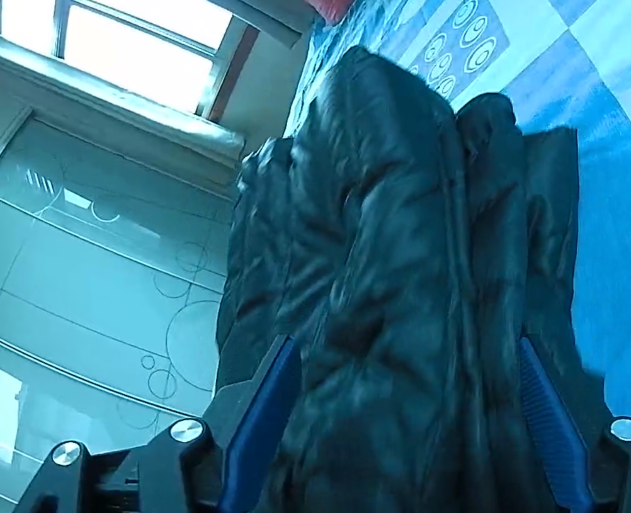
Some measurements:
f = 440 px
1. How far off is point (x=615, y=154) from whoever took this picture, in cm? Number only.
15.8
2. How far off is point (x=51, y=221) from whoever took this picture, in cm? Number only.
220.6
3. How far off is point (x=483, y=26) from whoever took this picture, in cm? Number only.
32.0
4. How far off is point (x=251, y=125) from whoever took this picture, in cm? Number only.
234.1
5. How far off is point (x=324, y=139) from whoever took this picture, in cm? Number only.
17.9
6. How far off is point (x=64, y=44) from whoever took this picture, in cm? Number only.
215.7
